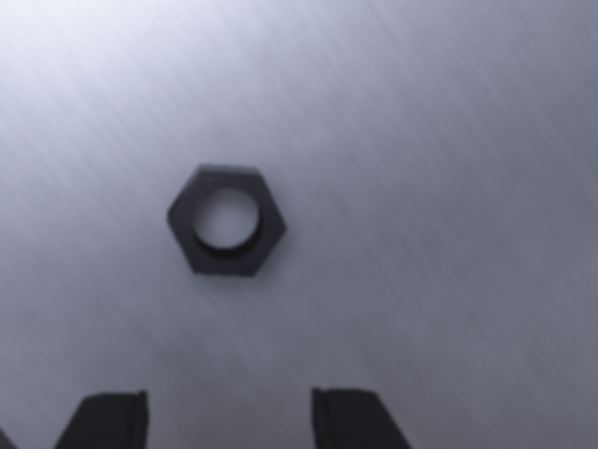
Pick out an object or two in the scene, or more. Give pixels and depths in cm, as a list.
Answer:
- nut (241,252): 12.8 cm

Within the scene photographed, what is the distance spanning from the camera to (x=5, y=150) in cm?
12.6

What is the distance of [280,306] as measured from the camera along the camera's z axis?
0.450 ft

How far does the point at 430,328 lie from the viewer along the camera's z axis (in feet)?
0.465

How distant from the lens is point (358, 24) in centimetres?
13.0

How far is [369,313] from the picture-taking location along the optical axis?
0.458 ft

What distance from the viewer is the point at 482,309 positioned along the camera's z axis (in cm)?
14.2

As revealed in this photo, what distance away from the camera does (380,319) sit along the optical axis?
140mm
